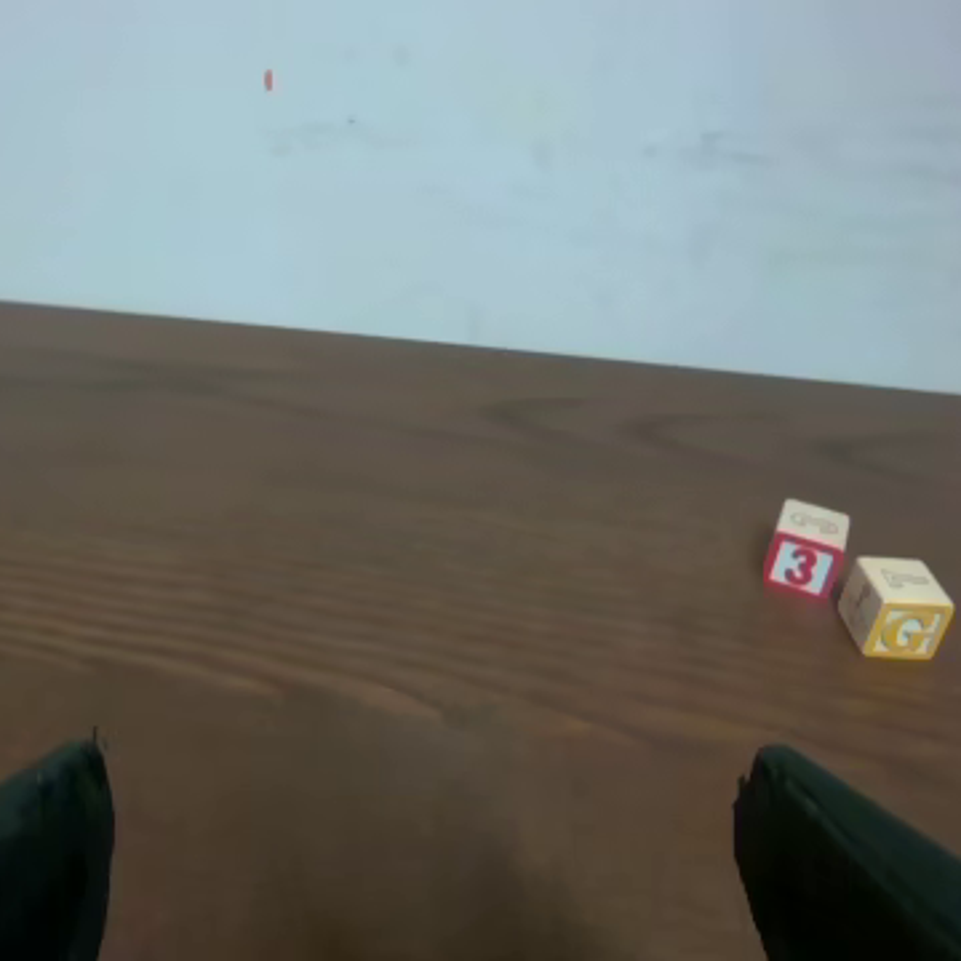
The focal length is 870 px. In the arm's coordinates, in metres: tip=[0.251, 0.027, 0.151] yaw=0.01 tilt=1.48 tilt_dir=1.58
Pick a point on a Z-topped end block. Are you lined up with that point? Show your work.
Z-topped end block: at (810, 543)
Where the gripper would land if lowered straight down: below the image
Gap right in the image ≈ 0.173 m
Gap up in the image ≈ 0.246 m
Image right, in the arm's axes = (cos(yaw), sin(yaw)) = (cos(0.01), sin(0.01)) = (1.000, 0.010)
Image up, in the arm's axes = (-sin(yaw), cos(yaw)) = (-0.010, 1.000)
Move = gap right · image right + gap up · image up = 0.173 · (1.000, 0.010) + 0.246 · (-0.010, 1.000) = (0.171, 0.248) m
Goal = tip + move = (0.251, 0.027) + (0.171, 0.248) = (0.422, 0.275) m
Length of the move = √(0.171² + 0.248²) = 0.301 m
Lined up (within 0.02 m)? 0.301 ≥ 0.02, so no
